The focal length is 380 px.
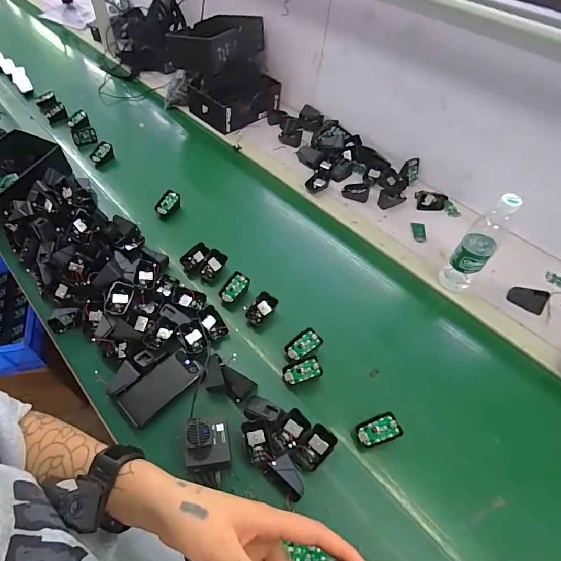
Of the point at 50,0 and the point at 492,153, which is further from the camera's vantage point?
the point at 50,0

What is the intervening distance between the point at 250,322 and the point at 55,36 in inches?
71.40

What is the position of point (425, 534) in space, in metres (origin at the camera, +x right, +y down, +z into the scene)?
(0.214, 0.386, 0.585)

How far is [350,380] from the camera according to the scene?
0.73 metres

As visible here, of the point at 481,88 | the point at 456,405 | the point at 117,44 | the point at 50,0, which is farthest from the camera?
the point at 50,0

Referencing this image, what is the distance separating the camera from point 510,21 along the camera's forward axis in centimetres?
91.0

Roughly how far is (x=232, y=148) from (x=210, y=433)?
0.87m

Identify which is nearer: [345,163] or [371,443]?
[371,443]

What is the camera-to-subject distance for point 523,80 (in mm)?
946

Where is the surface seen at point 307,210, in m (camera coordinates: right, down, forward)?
(0.061, -0.178, 1.010)

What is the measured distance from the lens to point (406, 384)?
729 millimetres

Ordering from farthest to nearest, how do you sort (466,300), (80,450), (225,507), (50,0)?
(50,0) > (466,300) > (80,450) > (225,507)

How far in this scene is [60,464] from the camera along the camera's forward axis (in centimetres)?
31.4

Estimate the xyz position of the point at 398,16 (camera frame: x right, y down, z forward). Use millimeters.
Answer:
(278, -646, 1013)

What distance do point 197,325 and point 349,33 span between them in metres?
0.91

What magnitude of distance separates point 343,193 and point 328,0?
514 mm

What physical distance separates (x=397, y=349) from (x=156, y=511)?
0.59 m

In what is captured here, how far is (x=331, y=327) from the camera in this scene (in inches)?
31.08

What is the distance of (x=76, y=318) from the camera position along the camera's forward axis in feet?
2.42

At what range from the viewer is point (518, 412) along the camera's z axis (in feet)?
2.29

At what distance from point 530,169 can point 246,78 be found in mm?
796

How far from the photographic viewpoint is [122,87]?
1.36 m
